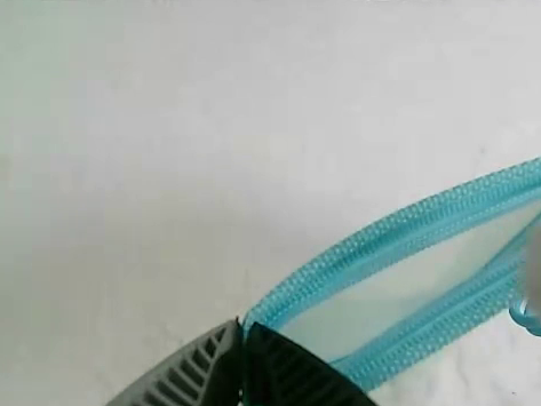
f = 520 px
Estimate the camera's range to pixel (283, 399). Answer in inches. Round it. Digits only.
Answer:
4
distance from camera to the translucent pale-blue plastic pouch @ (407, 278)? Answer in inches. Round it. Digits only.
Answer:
12
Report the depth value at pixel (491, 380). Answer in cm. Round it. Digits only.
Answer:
31
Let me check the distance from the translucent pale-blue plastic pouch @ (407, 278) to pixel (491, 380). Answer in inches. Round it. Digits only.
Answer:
3
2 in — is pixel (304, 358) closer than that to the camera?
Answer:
no
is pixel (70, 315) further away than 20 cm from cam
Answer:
yes
